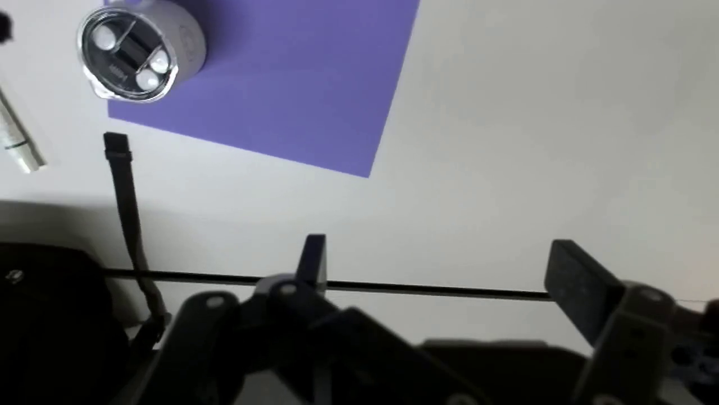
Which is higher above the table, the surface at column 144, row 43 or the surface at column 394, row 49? The surface at column 144, row 43
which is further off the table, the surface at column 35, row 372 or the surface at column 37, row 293 The surface at column 35, row 372
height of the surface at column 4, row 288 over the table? 11.2 cm
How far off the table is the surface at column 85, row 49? 9.8 cm
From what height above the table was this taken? 49.7 cm
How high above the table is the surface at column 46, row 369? 16.0 cm
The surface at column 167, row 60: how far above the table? 9.3 cm
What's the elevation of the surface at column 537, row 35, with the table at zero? 0.0 cm
